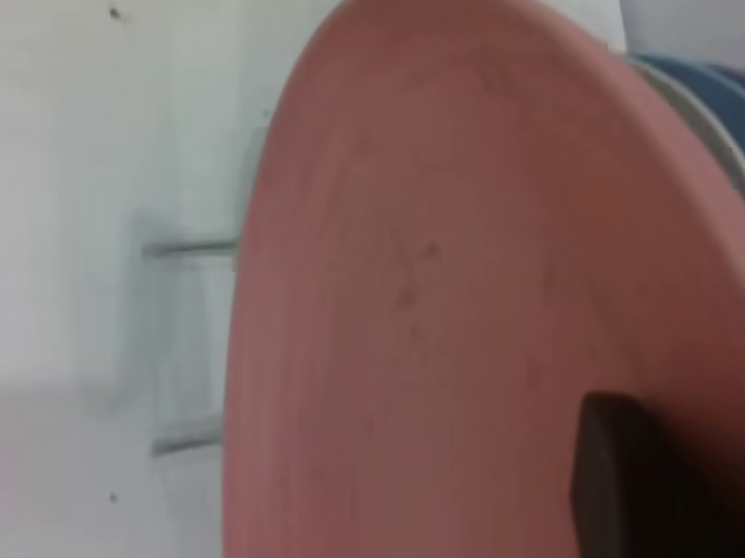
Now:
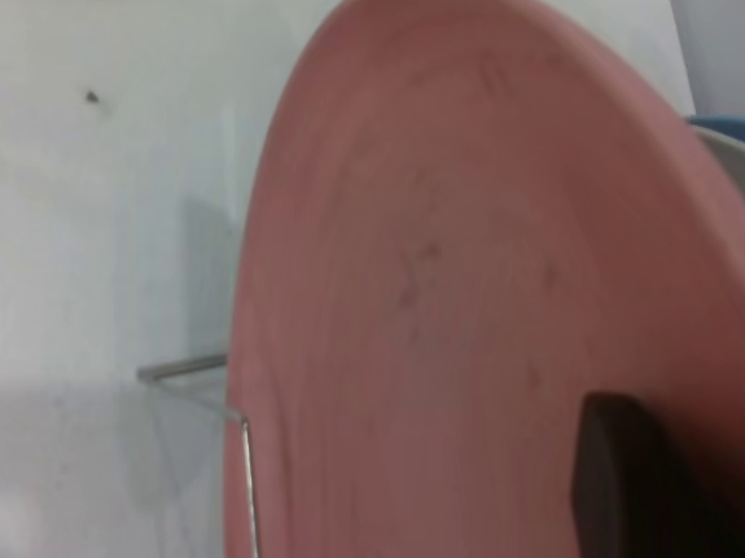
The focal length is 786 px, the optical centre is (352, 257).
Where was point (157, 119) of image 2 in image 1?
[171, 37]
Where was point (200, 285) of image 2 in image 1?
[204, 180]
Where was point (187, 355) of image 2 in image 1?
[192, 237]
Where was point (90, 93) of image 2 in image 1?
[112, 10]
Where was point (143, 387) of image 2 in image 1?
[155, 260]
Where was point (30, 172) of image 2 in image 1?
[64, 73]
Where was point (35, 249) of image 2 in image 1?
[68, 137]
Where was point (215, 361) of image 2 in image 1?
[215, 245]
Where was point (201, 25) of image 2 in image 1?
out of view
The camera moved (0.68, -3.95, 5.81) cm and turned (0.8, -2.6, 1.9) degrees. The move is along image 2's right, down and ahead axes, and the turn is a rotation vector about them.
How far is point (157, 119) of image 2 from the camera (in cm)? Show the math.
Match in image 1: (171, 37)
Lens distortion: small
With the camera's turn undone = (171, 37) rotated by (-0.8, 2.6, -1.9) degrees = (202, 56)
Disparity in y = 56 − 119 = -63 px
Pixels from centre = 56 − 257 = -201 px
Depth = (focal length × move down − pixels from centre × move ahead) ÷ disparity = (786 × (-3.95) − (-201) × 5.81) ÷ (-63) = (-3104.7 − (-1167.81)) ÷ (-63) = -1936.89 ÷ (-63) = 30.7 cm
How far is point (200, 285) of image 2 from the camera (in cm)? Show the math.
Match in image 1: (204, 180)
Lens distortion: small
With the camera's turn undone = (204, 180) rotated by (-0.8, 2.6, -1.9) degrees = (239, 196)
Disparity in y = 196 − 285 = -89 px
Pixels from centre = 196 − 257 = -61 px
Depth = (focal length × move down − pixels from centre × move ahead) ÷ disparity = (786 × (-3.95) − (-61) × 5.81) ÷ (-89) = (-3104.7 − (-354.41)) ÷ (-89) = -2750.29 ÷ (-89) = 30.9 cm
